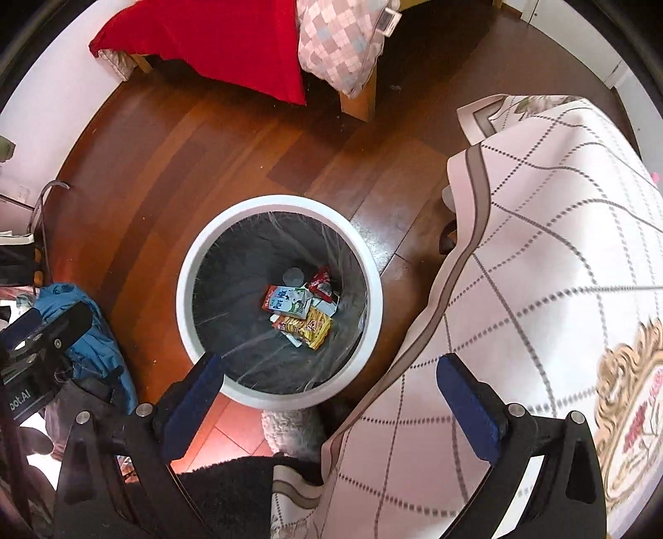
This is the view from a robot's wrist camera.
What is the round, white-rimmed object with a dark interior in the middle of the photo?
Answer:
A waste bin
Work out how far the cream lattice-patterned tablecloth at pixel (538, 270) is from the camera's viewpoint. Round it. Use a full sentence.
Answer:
By my estimate, the cream lattice-patterned tablecloth at pixel (538, 270) is 4 inches from the camera.
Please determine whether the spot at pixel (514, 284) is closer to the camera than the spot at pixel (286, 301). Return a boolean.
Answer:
True
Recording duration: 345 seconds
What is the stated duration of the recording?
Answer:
The stated duration of the recording is 345 seconds.
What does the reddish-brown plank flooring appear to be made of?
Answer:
Wood
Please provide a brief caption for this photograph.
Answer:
Overhead view of discarded wrappers in a lined bin
